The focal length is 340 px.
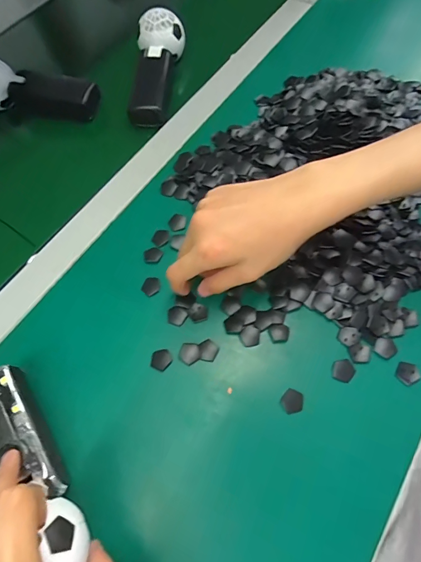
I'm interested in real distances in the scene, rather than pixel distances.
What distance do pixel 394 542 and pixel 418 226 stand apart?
0.29m

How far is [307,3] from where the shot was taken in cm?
52.0

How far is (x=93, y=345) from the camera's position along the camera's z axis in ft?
1.01

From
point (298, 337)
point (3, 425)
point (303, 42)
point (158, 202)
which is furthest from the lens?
point (303, 42)

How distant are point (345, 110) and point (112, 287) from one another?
329 mm

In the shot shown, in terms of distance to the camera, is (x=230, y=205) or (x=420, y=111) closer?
(x=230, y=205)

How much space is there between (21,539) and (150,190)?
12.44 inches

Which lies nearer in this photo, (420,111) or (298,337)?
(298,337)

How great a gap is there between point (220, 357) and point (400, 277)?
0.614 ft

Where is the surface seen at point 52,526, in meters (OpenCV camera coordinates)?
(-0.095, 0.147, 0.204)

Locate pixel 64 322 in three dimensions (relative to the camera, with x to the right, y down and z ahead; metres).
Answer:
(-0.134, 0.038, 0.313)

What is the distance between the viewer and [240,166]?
375 millimetres

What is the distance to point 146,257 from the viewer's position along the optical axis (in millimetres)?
347

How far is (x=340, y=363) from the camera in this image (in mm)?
293

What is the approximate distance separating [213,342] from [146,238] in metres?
0.13

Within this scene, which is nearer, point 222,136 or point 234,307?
point 234,307

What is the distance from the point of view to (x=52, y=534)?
0.20 m

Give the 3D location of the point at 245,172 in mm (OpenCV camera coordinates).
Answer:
(38, -118, 370)

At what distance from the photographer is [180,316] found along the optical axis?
1.047ft

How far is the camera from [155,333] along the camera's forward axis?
315 mm

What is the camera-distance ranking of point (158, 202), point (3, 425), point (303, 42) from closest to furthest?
point (3, 425) → point (158, 202) → point (303, 42)

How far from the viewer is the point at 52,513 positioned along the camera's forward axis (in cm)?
20.9

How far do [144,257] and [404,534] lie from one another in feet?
1.10
